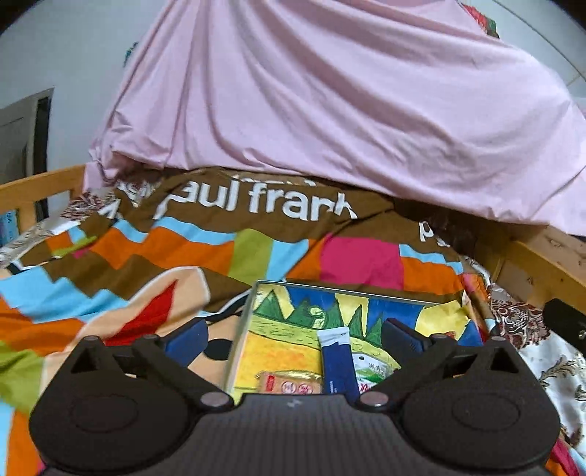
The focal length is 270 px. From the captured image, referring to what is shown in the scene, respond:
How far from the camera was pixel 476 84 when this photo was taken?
1.338 feet

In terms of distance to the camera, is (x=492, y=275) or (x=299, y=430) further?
(x=492, y=275)

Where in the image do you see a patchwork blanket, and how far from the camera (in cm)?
(182, 252), 37.9 cm

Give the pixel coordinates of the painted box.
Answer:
(396, 311)

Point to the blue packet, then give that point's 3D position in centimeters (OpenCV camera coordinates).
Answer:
[338,362], at (5.1, 12.7, 30.3)

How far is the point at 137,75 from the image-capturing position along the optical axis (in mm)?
532

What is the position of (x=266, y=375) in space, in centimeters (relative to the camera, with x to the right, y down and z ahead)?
(-3.3, 13.5, 28.2)

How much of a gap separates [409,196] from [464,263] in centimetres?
19.3

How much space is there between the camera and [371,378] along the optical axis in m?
0.288

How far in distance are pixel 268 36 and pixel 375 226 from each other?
56.5 centimetres

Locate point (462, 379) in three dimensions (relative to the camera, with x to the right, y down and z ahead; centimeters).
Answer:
(4.7, 3.5, 6.0)

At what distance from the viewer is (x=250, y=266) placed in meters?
0.403

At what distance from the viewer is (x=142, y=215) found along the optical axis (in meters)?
0.417

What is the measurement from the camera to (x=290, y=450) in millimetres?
44

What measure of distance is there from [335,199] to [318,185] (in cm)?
6.5

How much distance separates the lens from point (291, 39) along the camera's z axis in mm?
515

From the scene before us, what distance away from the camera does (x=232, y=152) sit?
557 mm

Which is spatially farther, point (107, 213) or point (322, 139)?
point (322, 139)

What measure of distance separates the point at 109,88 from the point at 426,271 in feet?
3.952

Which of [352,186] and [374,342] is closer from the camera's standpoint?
[374,342]
